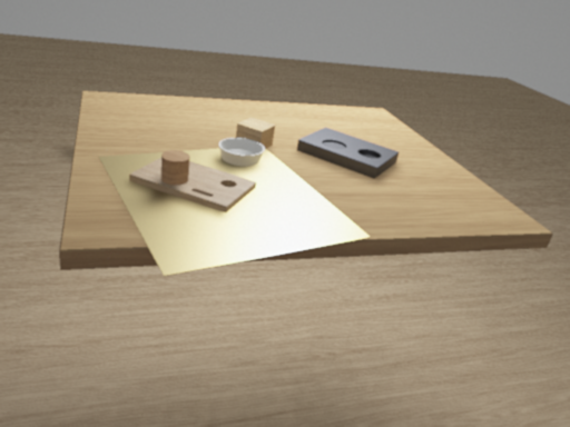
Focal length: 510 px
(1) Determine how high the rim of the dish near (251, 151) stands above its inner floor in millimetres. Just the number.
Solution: 19
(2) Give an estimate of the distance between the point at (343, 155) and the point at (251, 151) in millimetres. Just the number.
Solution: 165
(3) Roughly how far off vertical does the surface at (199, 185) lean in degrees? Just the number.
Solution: 88
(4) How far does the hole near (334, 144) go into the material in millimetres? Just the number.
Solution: 5
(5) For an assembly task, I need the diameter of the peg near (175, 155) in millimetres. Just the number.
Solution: 40
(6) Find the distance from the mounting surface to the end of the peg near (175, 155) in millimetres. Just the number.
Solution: 37
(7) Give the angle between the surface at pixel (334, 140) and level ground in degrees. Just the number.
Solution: 6
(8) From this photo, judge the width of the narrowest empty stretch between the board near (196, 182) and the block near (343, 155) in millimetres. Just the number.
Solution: 192
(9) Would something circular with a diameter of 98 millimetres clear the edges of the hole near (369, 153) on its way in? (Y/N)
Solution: N
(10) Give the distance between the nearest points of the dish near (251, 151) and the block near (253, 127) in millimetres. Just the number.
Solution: 9
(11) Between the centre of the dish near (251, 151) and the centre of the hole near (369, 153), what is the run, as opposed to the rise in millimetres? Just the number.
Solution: 237
